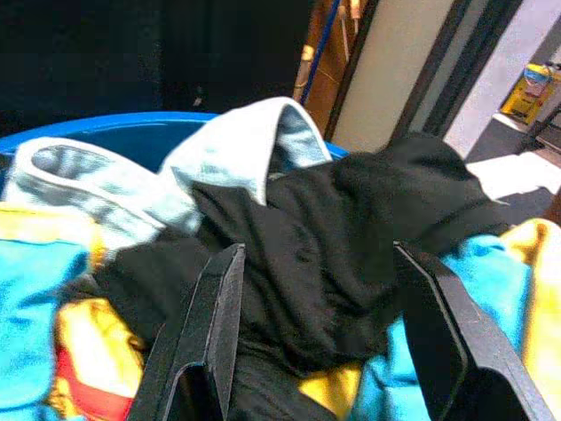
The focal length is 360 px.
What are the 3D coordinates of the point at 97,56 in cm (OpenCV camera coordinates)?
(-12.2, -10.2, 23.5)

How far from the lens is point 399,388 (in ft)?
0.506

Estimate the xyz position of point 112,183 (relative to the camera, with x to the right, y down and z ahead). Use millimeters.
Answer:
(-88, -14, 188)

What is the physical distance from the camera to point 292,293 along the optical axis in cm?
15.9

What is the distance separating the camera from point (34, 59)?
0.716ft

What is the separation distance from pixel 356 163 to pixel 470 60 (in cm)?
80.8

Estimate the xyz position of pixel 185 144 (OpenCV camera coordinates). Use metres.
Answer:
(-0.057, -0.039, 0.212)

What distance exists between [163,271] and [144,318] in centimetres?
2.4

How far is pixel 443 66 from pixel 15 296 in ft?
3.059

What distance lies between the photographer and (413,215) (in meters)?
0.177

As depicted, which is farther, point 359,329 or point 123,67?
point 123,67

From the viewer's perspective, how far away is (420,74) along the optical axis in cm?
83.4

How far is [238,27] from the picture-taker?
0.278 m

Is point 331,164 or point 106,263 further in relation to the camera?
point 331,164

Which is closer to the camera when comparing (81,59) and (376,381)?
(376,381)

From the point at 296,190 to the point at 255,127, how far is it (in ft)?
0.140

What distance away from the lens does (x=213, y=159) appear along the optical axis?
20.5 cm

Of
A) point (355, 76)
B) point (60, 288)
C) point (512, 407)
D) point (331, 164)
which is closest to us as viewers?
point (512, 407)

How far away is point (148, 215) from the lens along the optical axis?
0.188 meters

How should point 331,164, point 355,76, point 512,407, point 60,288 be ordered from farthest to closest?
point 355,76, point 331,164, point 60,288, point 512,407

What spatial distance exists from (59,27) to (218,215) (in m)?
0.154

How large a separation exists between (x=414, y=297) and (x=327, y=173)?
13.4 centimetres

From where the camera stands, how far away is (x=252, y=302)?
0.160m
